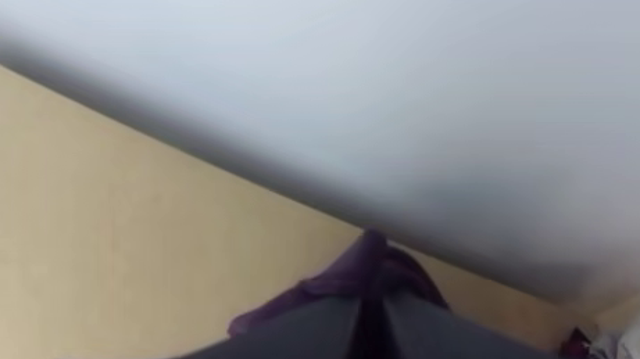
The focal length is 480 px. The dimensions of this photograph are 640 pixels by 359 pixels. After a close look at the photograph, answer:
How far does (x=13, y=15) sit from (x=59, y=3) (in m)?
0.08

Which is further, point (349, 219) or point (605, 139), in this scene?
point (349, 219)

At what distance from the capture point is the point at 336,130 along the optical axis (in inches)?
25.54

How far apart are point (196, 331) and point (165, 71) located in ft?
1.08

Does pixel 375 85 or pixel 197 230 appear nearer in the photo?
pixel 197 230

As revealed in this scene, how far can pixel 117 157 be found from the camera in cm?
45.9

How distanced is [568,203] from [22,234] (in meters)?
0.80

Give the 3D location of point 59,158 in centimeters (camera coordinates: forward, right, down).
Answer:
(41.7, -25.4, -1.9)

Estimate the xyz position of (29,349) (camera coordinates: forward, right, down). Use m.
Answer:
(0.311, -0.232, 0.133)

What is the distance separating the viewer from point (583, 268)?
0.92m

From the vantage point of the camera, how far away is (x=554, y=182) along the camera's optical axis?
0.71 meters

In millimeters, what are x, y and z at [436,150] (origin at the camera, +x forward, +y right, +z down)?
(670, 166, -42)

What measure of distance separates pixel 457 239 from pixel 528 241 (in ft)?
0.48

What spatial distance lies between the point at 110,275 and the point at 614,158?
2.374 feet

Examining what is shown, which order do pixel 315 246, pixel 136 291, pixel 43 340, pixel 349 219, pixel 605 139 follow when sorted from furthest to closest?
1. pixel 349 219
2. pixel 605 139
3. pixel 315 246
4. pixel 136 291
5. pixel 43 340

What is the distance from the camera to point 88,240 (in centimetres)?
39.5

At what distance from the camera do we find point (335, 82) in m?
0.59

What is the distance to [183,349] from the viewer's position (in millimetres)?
392

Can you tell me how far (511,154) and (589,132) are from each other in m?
0.13

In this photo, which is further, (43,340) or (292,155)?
(292,155)

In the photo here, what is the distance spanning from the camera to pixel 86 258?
0.38 metres

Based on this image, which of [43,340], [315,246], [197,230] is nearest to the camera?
[43,340]

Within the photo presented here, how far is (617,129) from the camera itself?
622mm
